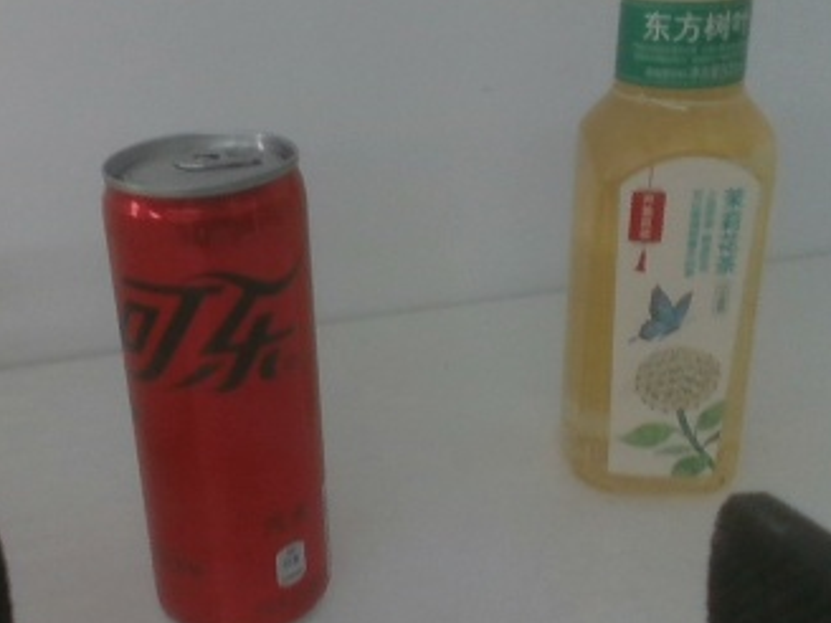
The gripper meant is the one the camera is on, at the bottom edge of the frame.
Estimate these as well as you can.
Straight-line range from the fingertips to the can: 0.188m.
